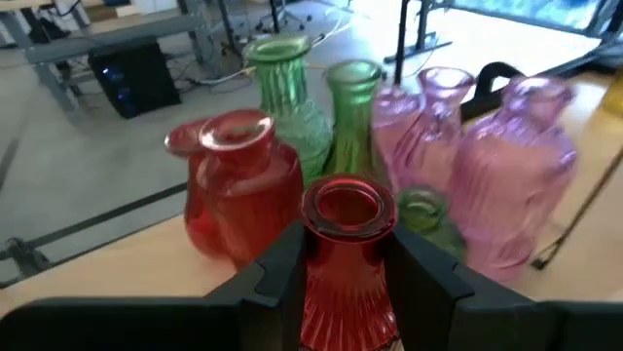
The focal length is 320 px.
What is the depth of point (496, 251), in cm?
19.9
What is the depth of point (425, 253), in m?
0.079
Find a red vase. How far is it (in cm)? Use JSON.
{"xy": [249, 175], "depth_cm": 15.5}
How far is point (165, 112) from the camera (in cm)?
235.8
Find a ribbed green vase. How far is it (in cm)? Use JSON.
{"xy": [422, 215], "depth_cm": 16.9}
